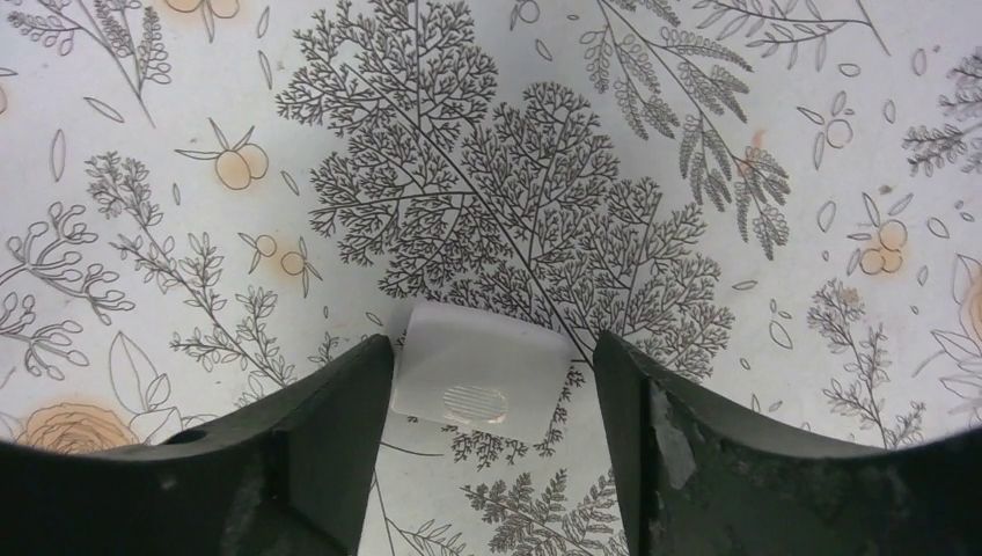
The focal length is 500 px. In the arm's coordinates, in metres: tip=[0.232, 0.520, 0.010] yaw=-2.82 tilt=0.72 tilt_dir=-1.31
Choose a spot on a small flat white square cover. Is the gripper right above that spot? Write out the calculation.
Small flat white square cover: at (481, 371)
Where the gripper would land: (493, 345)
Offset right in the image ≈ -0.004 m
Offset up in the image ≈ -0.006 m
Image right, in the arm's axes = (cos(yaw), sin(yaw)) = (cos(-2.82), sin(-2.82)) = (-0.949, -0.316)
Image up, in the arm's axes = (-sin(yaw), cos(yaw)) = (0.316, -0.949)
Move = offset right × image right + offset up × image up = -0.004 × (-0.949, -0.316) + (-0.006) × (0.316, -0.949) = (0.002, 0.007) m
Goal = tip + move = (0.232, 0.520) + (0.002, 0.007) = (0.234, 0.527) m
Distance to move = √(0.002² + 0.007²) = 0.007 m
Lined up (within 0.02 m)? 0.007 < 0.02, so yes
